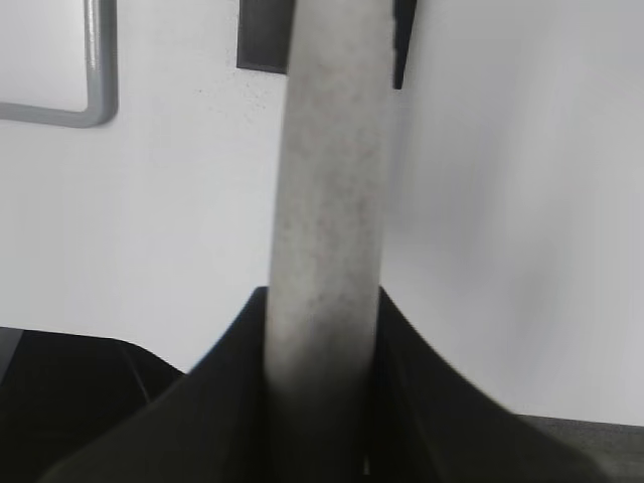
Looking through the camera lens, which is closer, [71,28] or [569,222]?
[71,28]

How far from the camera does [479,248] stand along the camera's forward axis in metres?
0.263

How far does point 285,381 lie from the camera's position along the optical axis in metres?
0.089

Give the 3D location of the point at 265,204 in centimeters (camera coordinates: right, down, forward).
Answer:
(-3.0, -0.9, 25.0)

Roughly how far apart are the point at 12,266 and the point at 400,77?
0.719ft

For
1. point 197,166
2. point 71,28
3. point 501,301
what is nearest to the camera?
point 71,28

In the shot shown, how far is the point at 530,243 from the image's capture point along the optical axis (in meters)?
0.262

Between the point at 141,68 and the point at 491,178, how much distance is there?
174 mm

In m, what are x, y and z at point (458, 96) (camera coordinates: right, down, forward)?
(0.063, -0.059, 0.232)

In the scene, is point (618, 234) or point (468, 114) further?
point (618, 234)

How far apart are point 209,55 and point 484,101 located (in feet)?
0.420

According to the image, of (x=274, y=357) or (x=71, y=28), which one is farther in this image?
(x=71, y=28)

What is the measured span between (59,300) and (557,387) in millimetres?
291

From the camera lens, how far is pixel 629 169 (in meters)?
0.248

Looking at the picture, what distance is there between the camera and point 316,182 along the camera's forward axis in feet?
0.296

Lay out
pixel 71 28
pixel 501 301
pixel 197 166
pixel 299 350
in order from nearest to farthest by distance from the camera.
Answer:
pixel 299 350 < pixel 71 28 < pixel 197 166 < pixel 501 301

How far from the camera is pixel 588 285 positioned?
0.273 meters

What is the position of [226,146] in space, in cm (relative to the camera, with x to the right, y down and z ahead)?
(-4.7, -3.7, 23.9)

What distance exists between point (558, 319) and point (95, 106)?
0.870 feet

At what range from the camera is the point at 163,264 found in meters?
0.262

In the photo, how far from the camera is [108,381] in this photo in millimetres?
297

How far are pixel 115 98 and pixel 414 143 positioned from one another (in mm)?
141

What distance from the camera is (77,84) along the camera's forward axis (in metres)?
0.221
